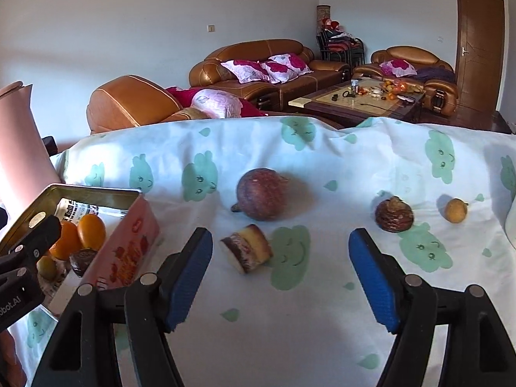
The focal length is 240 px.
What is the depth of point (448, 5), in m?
2.437
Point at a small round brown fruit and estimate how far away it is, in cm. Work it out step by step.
Position in the image: (262, 189)
Edge pixels: (236, 188), (286, 200)
Apparent size = sqrt((286 - 236)^2 + (200 - 188)^2) = 51 px
Real size ≈ 4.7 cm
Depth = focal length * real size / apparent size = 240 * 4.7 / 51 = 22.1 cm
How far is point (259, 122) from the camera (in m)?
0.270
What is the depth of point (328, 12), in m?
3.724
